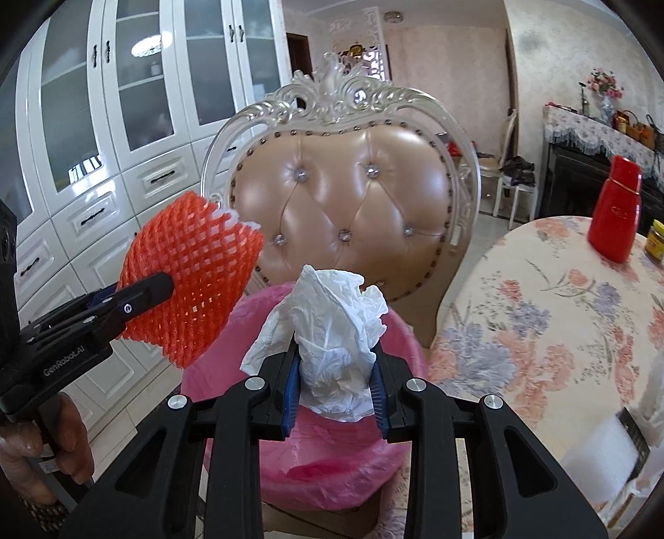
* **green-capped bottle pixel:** no green-capped bottle in this image
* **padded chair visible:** yes
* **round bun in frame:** no
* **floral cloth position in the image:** x=552, y=306
